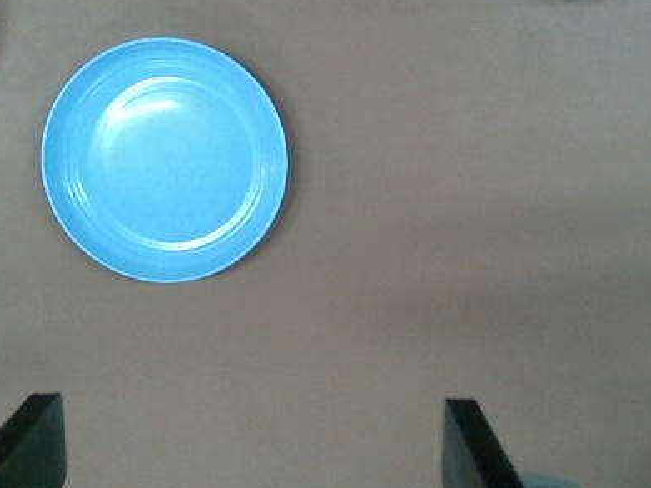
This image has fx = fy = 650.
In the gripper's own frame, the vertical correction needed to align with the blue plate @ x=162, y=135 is 5.2 cm up.
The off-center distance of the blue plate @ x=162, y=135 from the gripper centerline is 10.2 cm left.
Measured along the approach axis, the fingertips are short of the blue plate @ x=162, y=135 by 38.4 cm.
